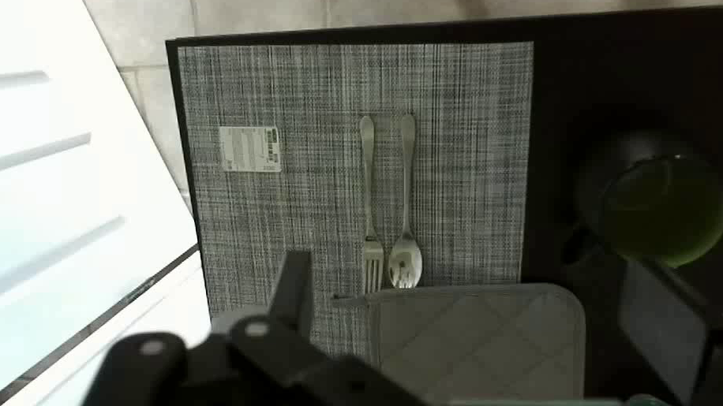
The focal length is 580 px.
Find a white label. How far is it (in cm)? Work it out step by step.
Location: (251, 148)
Opposite edges: (219, 149), (280, 149)
Apparent size = 280 - 219 = 61 px
Actual size ~ 6.3 cm
Distance = focal length * actual size / apparent size = 580 * 6.3 / 61 = 59.9 cm
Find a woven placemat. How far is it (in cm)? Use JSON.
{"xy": [462, 101], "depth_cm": 51.1}
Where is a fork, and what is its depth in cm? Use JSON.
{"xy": [372, 262], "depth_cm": 57.7}
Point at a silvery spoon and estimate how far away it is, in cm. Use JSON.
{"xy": [406, 262], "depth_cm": 56.3}
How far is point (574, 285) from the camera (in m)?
0.545
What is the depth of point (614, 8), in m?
1.111
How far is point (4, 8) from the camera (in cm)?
110.9
